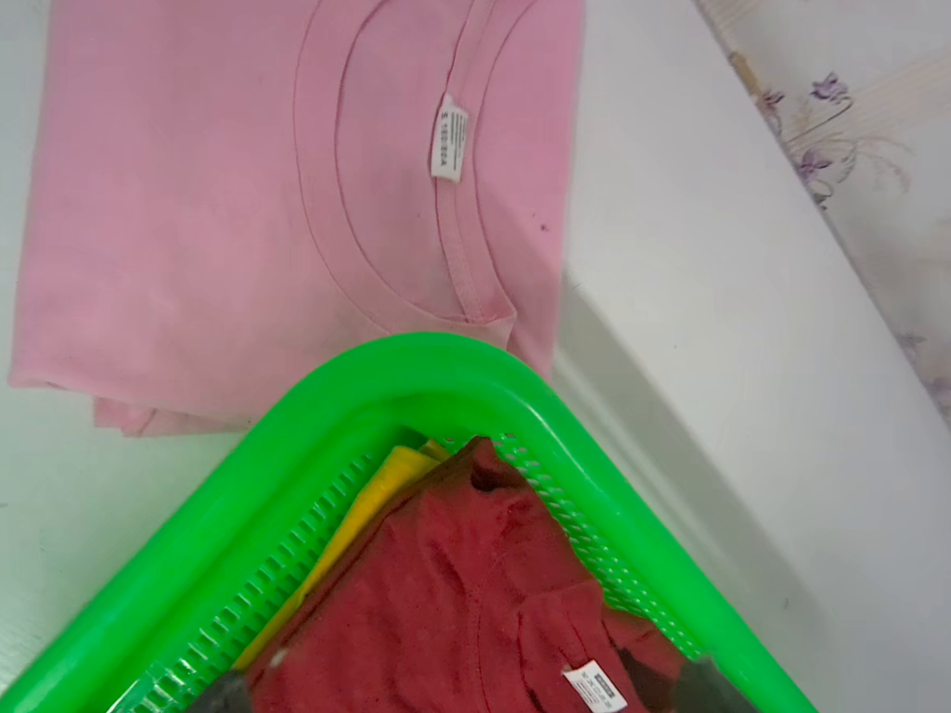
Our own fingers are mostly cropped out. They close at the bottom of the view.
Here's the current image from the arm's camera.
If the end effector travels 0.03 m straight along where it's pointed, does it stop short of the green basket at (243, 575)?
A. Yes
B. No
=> A.
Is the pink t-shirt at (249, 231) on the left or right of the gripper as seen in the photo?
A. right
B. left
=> B.
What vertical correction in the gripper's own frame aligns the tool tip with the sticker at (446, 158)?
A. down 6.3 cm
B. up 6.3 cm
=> B.
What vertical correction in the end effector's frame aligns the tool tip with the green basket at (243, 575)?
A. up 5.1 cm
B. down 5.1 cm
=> B.
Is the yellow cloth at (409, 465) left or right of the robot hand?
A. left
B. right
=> A.
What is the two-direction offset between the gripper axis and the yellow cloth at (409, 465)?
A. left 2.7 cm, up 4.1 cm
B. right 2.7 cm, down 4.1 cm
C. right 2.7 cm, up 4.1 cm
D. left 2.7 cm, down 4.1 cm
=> D.
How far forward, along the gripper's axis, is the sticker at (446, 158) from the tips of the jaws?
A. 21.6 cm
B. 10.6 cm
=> A.
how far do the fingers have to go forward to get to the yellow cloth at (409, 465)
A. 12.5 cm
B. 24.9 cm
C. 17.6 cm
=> A.
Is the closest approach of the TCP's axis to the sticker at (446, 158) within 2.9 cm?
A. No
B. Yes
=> A.
